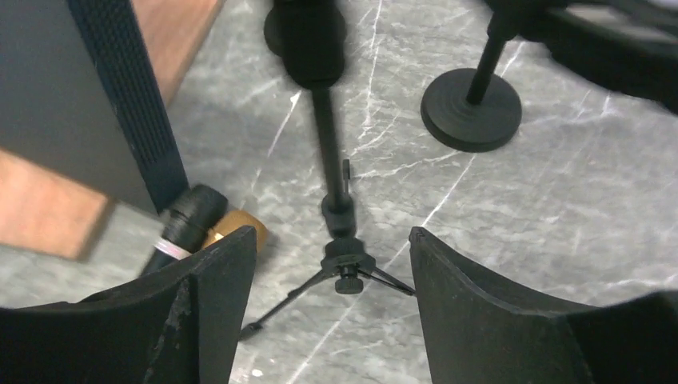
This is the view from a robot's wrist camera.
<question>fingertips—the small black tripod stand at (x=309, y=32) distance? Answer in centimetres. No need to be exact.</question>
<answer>9 centimetres</answer>
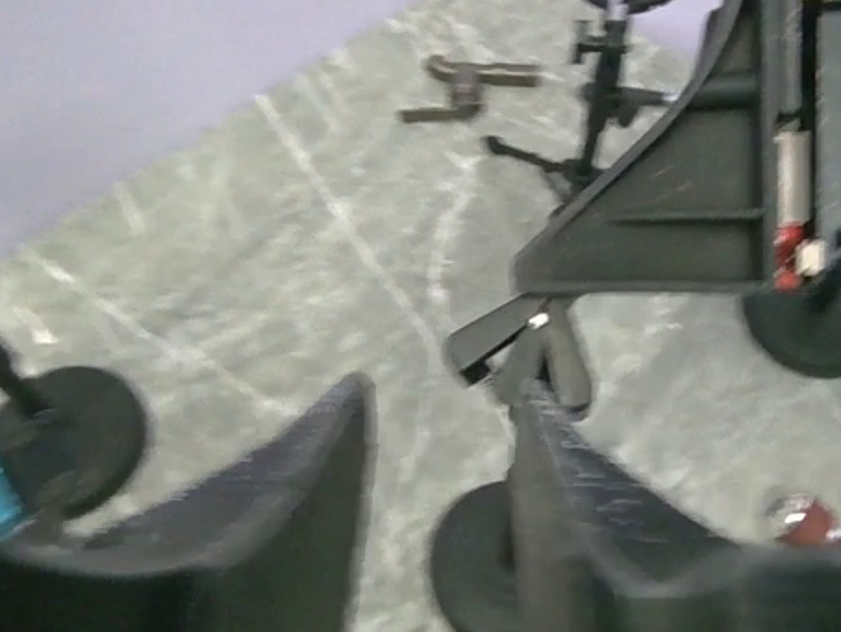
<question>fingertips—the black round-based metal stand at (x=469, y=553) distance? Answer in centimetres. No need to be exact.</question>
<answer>39 centimetres</answer>
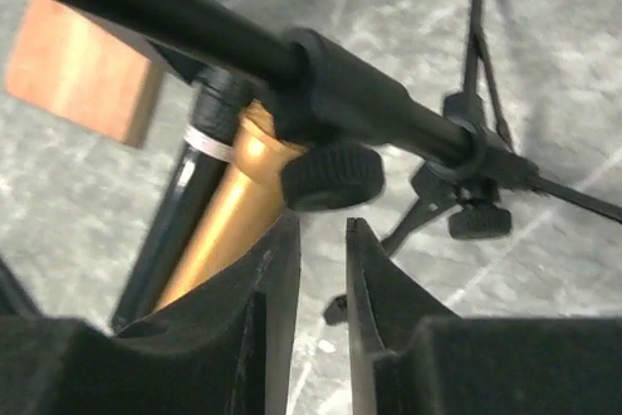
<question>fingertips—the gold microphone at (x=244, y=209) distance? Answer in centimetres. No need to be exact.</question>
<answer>14 centimetres</answer>
